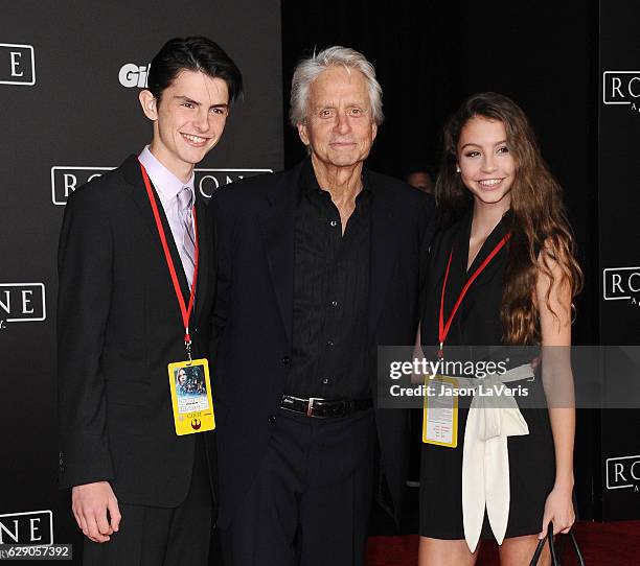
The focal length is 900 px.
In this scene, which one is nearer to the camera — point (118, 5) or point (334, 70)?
point (334, 70)

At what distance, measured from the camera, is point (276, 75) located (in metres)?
3.65

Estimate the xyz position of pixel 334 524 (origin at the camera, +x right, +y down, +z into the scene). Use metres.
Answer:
(0.04, 0.67, 2.48)

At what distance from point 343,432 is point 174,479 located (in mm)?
514

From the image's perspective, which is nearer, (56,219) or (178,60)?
(178,60)

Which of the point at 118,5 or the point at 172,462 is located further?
the point at 118,5

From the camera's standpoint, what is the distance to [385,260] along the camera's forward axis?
251 centimetres

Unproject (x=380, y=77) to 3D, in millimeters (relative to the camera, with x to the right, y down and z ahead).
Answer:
(375, -1281, 5605)

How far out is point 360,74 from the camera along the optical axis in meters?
2.57

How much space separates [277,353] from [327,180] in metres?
0.52

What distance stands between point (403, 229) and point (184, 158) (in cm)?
70

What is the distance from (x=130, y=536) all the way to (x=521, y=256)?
118 centimetres

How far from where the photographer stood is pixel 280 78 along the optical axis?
12.1 ft

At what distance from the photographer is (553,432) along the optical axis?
7.64 feet

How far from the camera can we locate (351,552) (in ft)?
8.23

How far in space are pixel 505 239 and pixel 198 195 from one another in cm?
141

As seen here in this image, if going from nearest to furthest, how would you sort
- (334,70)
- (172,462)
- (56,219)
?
1. (172,462)
2. (334,70)
3. (56,219)

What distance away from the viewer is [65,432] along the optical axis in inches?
79.9

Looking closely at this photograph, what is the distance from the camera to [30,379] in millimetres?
3322

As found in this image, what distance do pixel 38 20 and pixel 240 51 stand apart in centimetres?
77

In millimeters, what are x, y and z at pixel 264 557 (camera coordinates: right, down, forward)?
(-151, 740, 2422)

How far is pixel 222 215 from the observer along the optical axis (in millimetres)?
2523

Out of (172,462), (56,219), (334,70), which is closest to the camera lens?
(172,462)
